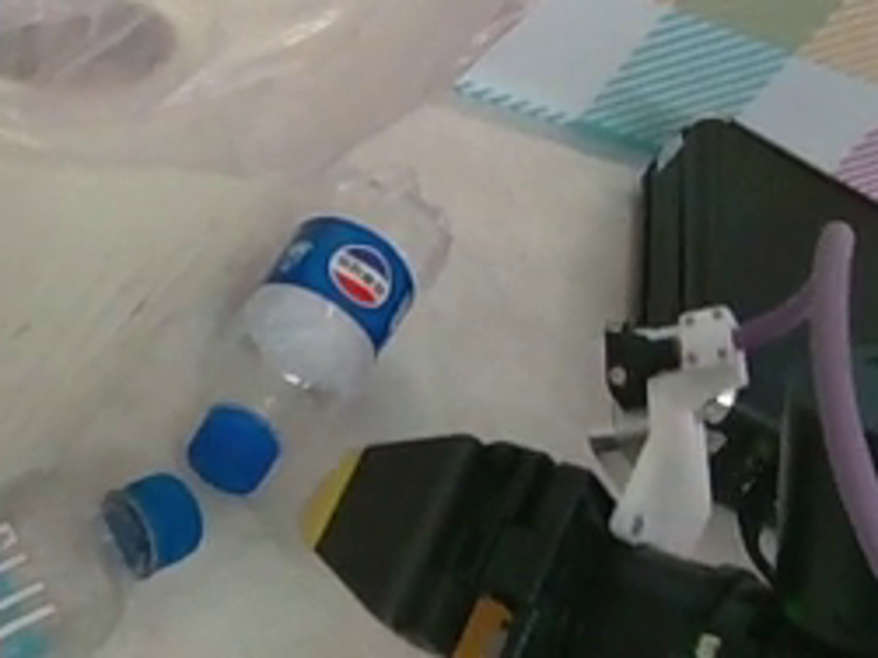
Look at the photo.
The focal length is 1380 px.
Which side of the bottle seen at [306, 341] needs a block so the blue cap seen at [155, 523] can't slide sideways into it, right or left, from the camera's view?
A: right
B: left
B
A person stands opposite the camera, facing it. Is 'reach right from the blue cap seen at [155, 523]' the right advice for getting the bottle seen at [306, 341]?
A: no
B: yes
A
If the gripper ignored the item closer to the image's bottom edge, which of the blue cap seen at [155, 523] or the bottle seen at [306, 341] would it pick?
A: the bottle
B: the blue cap
A
